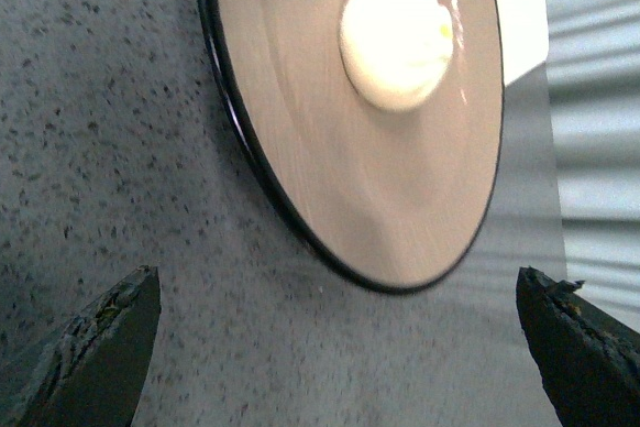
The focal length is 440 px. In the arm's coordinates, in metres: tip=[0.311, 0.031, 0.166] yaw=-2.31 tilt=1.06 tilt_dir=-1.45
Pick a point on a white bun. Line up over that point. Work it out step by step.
White bun: pixel (397, 42)
Spot straight below the gripper: (152, 273)
Gap right in the picture: about 0.062 m
Gap up in the picture: about 0.091 m
Picture right, in the arm's axes = (cos(yaw), sin(yaw)) = (cos(-2.31), sin(-2.31)) = (-0.674, -0.739)
Picture up, in the arm's axes = (-sin(yaw), cos(yaw)) = (0.739, -0.674)
Move = gap right * picture right + gap up * picture up = 0.062 * (-0.674, -0.739) + 0.091 * (0.739, -0.674) = (0.025, -0.107) m
Goal = tip + move = (0.311, 0.031) + (0.025, -0.107) = (0.336, -0.076) m
Length of the move = sqrt(0.025^2 + (-0.107)^2) = 0.110 m
Lined up already (within 0.02 m)? 0.110 >= 0.02, so no
